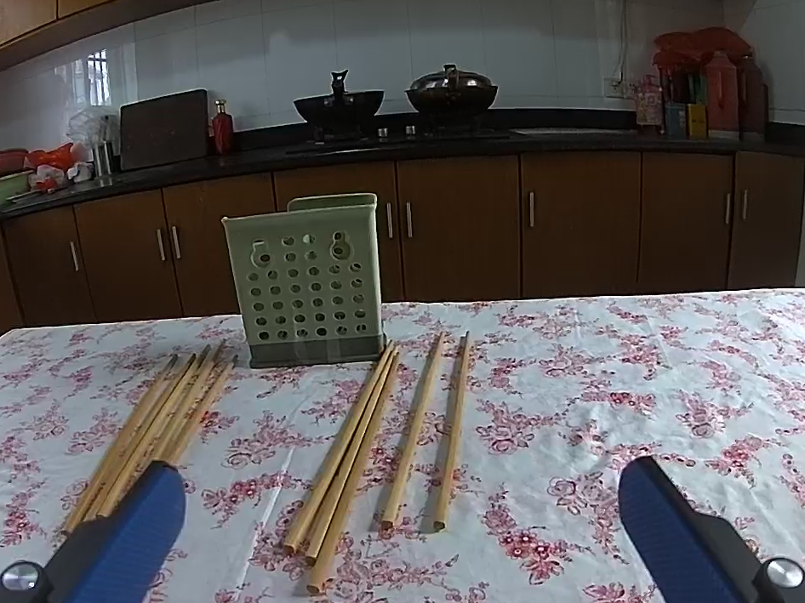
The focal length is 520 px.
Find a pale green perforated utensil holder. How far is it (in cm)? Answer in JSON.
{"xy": [309, 275], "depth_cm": 45.5}
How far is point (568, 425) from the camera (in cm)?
36.3
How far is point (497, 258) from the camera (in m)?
1.66
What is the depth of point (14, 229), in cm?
158.6
